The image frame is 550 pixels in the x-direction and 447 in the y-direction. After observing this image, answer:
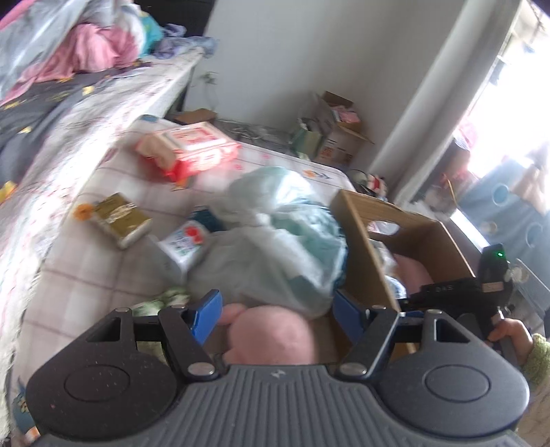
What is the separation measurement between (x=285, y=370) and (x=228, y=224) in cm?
26.7

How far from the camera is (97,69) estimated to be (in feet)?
1.961

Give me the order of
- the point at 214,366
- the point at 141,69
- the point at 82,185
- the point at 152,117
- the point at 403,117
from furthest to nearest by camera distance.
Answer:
1. the point at 403,117
2. the point at 141,69
3. the point at 152,117
4. the point at 82,185
5. the point at 214,366

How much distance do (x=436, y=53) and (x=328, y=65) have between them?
0.819 m

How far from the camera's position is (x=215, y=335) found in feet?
0.906

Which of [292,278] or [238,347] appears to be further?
[292,278]

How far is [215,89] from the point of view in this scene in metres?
1.633

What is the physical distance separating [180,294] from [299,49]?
1867 millimetres

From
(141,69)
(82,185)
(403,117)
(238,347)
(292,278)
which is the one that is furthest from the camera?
(403,117)

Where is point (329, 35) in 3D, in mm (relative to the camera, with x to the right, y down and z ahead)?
(373, -1434, 1398)

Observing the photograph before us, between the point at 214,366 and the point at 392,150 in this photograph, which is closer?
the point at 214,366

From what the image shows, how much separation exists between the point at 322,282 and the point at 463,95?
1.744 m

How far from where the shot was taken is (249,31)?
4.396 ft

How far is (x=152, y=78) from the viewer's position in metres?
0.665

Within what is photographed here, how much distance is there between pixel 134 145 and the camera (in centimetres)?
43.6

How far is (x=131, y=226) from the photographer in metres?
0.293

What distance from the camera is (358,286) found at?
0.980ft

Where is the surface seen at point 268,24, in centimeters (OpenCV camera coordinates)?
(-5.8, -144.5, 131.4)

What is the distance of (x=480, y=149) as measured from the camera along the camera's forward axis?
6.285ft

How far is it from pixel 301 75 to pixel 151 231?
179.1cm

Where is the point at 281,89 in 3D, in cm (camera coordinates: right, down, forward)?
(3.4, -108.9, 170.3)

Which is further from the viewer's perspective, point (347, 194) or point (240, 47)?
point (240, 47)

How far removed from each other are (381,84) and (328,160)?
73.8 cm
